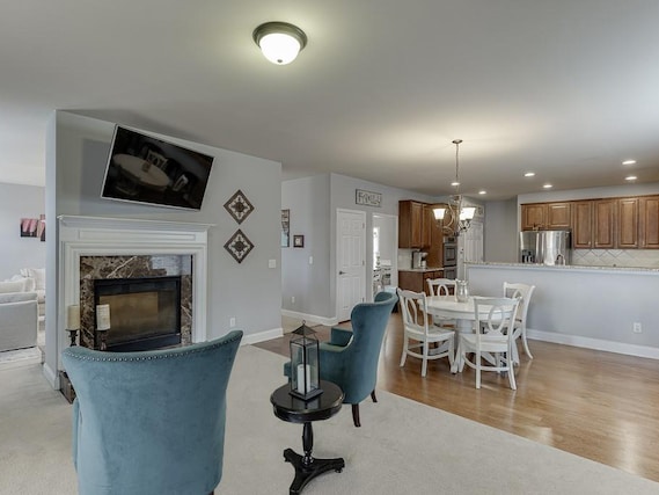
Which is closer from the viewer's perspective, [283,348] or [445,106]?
[445,106]

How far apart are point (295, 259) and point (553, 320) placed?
13.7 ft

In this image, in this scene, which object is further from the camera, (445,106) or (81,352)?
(445,106)

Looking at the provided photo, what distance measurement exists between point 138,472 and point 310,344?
37.6 inches

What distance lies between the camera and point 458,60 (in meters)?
2.48

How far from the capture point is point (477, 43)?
2267mm

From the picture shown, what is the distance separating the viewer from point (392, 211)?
7605mm

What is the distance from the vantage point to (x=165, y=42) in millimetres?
2234

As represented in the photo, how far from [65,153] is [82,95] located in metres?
0.70

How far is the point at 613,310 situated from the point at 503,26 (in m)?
4.52

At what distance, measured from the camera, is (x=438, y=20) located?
2.04 meters

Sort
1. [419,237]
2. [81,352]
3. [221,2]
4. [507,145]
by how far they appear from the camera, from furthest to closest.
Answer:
[419,237]
[507,145]
[221,2]
[81,352]

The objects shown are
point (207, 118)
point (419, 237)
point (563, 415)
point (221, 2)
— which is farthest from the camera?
point (419, 237)

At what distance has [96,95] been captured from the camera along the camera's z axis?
3.04m

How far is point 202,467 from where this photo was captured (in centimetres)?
162

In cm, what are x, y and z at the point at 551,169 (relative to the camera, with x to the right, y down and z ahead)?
(345, -120, 577)

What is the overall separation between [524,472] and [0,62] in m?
4.30

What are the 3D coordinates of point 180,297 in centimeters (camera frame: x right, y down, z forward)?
(-178, 59, 437)

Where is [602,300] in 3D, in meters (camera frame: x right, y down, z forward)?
(3.69, 0.72, 5.04)

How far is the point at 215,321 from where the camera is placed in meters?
4.67

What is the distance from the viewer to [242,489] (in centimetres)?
205

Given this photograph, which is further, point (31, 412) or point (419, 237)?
point (419, 237)

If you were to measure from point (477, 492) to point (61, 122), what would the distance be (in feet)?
14.4
